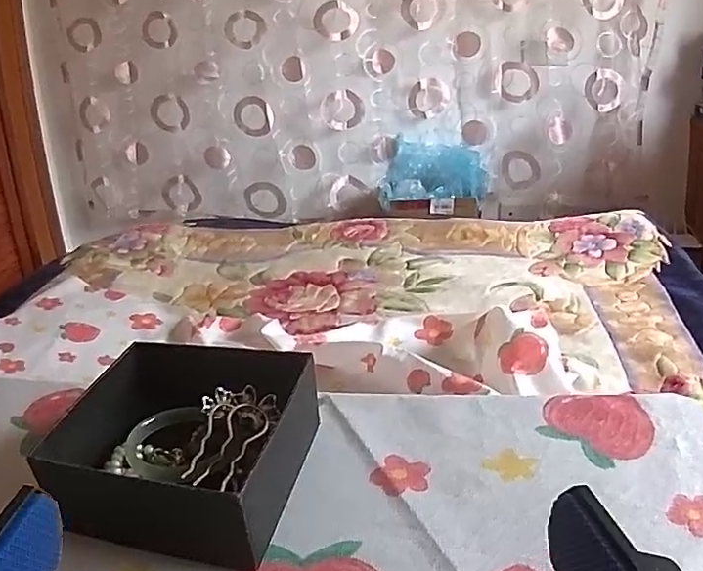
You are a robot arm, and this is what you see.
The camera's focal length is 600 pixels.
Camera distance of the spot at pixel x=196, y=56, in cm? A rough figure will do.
That's 202 cm.
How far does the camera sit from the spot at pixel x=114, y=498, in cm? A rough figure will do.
Approximately 27 cm.
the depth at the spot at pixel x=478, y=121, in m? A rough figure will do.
About 2.05 m from the camera.
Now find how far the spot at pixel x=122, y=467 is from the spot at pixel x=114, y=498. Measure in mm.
About 58 mm apart.
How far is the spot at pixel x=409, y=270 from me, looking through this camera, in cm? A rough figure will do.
I'd say 129 cm.
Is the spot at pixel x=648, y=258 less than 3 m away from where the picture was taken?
yes
